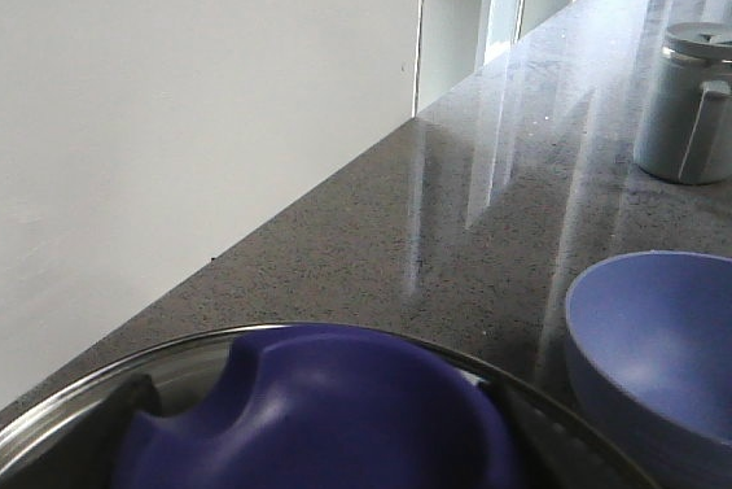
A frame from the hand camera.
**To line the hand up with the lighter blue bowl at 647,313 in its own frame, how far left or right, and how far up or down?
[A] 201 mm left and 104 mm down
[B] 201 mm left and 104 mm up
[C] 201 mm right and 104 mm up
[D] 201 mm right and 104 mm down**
D

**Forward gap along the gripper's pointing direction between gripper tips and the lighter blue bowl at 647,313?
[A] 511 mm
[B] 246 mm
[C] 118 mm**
B

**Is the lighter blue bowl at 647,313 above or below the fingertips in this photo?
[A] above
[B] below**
A

